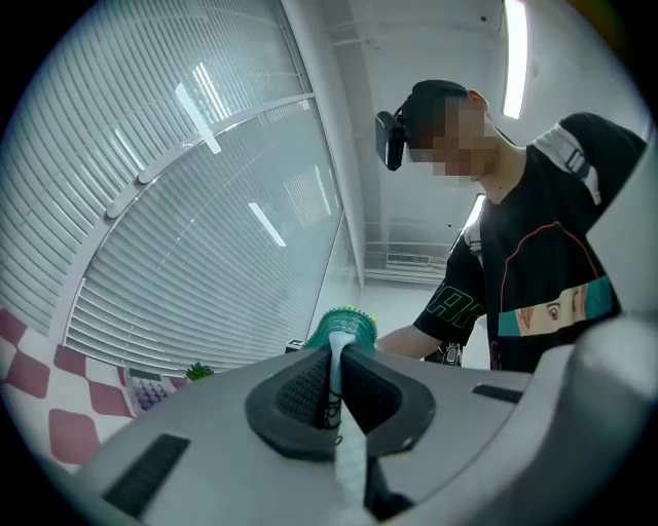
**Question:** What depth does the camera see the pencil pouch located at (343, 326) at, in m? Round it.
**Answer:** It's about 0.10 metres away.

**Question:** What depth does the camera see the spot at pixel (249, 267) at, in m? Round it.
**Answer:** It's about 0.55 metres away.

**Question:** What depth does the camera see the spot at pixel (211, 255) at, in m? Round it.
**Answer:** It's about 0.40 metres away.

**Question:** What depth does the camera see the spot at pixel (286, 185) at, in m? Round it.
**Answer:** It's about 0.70 metres away.

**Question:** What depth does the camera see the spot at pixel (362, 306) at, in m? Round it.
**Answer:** It's about 3.25 metres away.

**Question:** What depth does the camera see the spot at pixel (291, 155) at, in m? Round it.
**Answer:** It's about 0.70 metres away.

